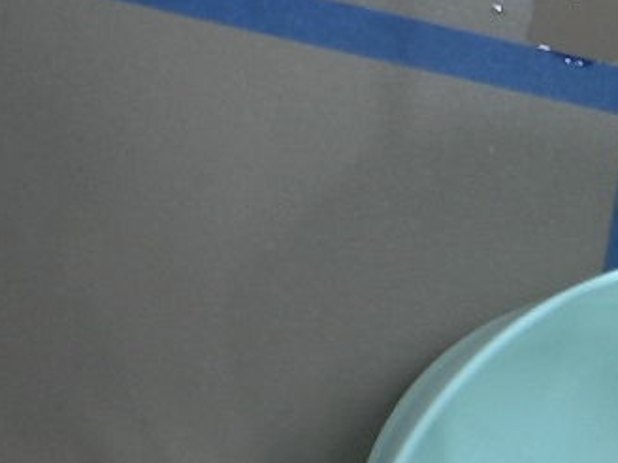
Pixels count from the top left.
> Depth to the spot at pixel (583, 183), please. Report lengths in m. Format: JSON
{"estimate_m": 0.186}
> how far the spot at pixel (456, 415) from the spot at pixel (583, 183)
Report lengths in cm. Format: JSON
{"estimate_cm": 5.6}
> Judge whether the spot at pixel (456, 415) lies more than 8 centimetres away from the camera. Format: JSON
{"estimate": true}
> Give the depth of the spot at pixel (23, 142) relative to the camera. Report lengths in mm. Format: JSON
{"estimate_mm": 167}
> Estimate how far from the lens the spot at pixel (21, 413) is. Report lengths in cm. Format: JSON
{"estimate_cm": 16.8}
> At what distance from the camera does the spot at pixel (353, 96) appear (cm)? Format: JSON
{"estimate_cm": 17.8}
